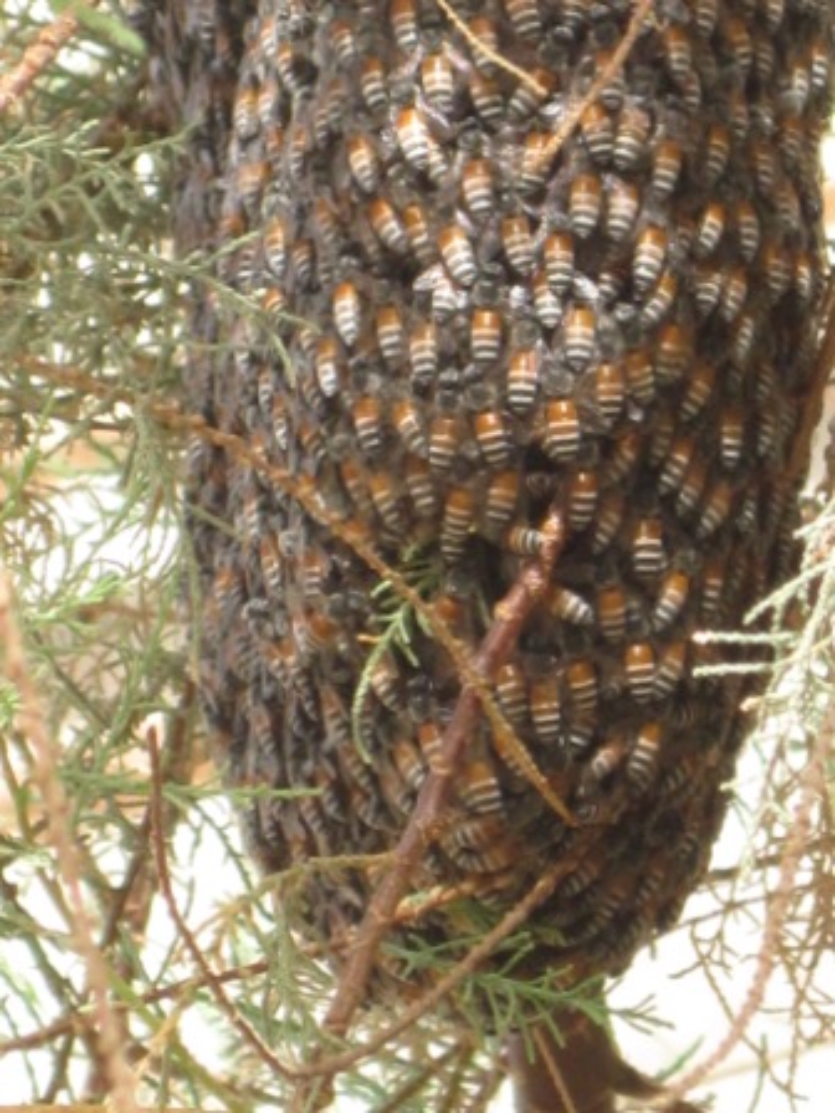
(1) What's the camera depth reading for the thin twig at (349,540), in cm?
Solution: 35.1
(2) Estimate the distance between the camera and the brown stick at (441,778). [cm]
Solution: 35.3
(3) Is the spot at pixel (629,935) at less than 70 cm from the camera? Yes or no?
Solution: yes
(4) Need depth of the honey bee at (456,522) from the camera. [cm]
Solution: 35.6
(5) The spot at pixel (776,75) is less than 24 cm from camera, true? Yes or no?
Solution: no
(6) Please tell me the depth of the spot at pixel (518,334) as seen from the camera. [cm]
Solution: 35.2
